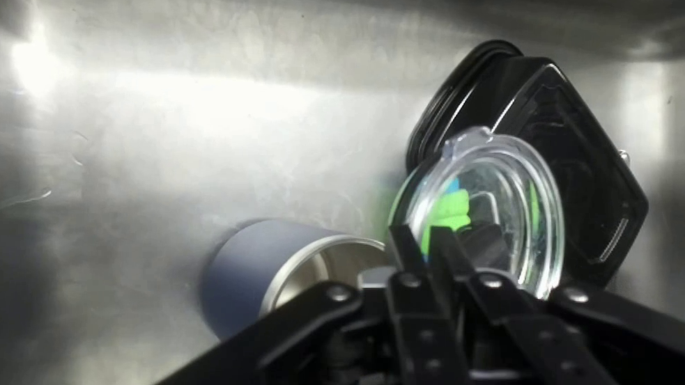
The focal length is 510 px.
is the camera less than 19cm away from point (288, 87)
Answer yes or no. No
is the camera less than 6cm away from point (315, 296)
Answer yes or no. No
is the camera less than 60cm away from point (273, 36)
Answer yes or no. Yes
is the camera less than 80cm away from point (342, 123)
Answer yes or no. Yes
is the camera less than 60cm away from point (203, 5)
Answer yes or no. Yes
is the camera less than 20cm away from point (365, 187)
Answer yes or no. No
